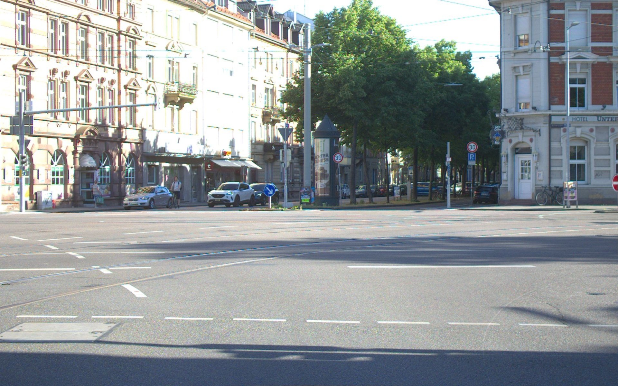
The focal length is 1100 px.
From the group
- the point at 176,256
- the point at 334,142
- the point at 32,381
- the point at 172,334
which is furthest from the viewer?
the point at 334,142

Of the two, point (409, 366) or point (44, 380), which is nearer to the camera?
point (44, 380)

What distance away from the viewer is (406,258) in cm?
1870

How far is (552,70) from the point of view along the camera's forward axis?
5754cm

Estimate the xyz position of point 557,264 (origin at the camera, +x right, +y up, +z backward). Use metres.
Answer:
(4.03, -1.20, -17.71)

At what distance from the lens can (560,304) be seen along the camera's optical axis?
12684mm

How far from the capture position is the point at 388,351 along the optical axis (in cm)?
930

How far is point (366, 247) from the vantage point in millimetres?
20956

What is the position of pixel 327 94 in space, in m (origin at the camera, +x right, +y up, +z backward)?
(1.30, 6.05, -70.78)

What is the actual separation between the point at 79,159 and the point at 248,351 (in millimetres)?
59521

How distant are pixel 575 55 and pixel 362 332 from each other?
49422 mm

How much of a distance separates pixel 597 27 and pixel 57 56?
30545mm

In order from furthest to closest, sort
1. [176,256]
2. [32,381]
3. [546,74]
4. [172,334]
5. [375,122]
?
[375,122] → [546,74] → [176,256] → [172,334] → [32,381]

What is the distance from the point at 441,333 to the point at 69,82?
191ft

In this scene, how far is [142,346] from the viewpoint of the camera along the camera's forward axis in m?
9.18

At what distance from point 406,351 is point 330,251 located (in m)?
10.6

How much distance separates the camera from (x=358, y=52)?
70.1m

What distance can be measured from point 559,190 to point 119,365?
5116 centimetres

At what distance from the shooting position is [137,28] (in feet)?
243

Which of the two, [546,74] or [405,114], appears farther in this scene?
[405,114]

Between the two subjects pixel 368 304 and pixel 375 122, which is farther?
pixel 375 122

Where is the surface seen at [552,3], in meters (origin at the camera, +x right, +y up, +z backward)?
(12.78, 9.63, -57.46)

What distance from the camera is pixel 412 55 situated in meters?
68.9
